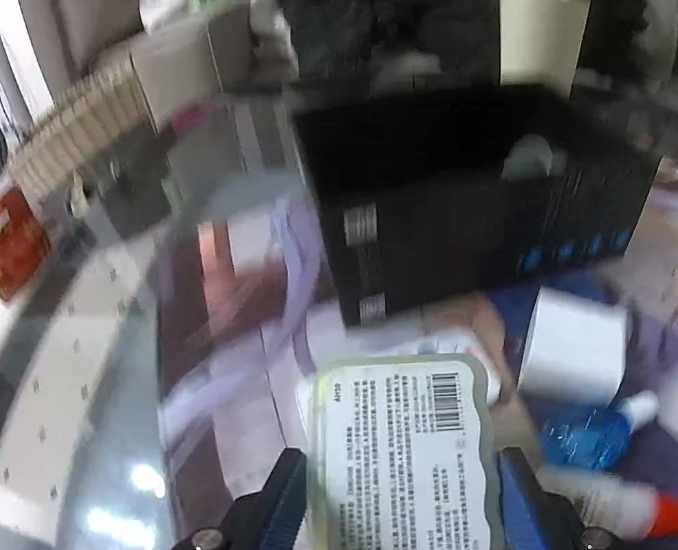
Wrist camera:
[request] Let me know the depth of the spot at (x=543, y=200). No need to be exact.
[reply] About 18 centimeters
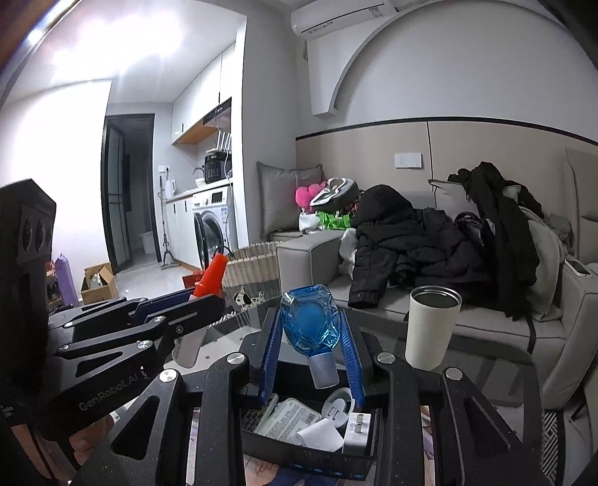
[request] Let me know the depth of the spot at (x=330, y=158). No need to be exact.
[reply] About 156 centimeters
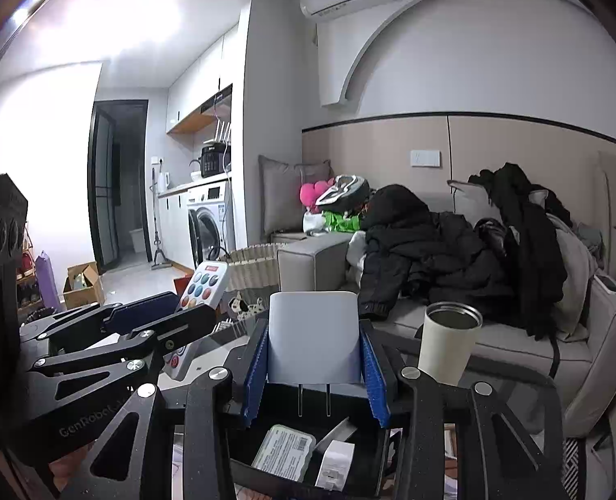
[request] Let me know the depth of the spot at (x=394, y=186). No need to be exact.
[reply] About 105 centimeters
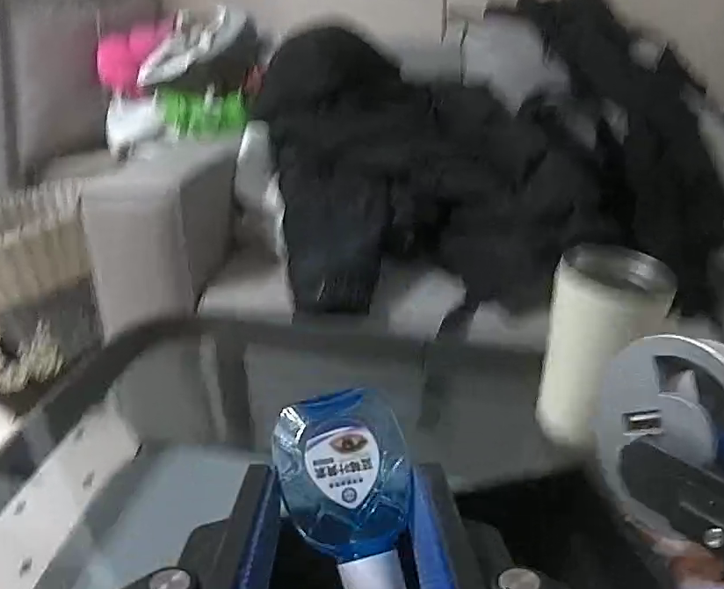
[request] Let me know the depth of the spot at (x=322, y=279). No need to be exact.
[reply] About 75 centimeters
